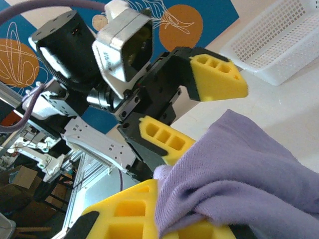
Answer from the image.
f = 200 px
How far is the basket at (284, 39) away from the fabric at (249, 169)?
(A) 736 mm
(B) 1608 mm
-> (A)
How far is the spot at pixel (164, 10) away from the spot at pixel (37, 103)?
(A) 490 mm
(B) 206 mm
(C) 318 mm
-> (A)
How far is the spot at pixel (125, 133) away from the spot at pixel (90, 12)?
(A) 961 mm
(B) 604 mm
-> (B)
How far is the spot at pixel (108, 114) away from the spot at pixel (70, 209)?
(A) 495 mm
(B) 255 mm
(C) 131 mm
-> (A)
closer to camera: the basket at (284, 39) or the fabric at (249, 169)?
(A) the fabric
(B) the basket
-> (A)
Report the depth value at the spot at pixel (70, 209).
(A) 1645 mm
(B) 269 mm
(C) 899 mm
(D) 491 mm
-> (C)
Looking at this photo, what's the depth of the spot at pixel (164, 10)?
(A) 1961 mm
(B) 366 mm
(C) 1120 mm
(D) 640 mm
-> (D)
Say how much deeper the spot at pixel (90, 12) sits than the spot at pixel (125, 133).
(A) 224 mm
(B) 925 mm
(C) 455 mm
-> (C)
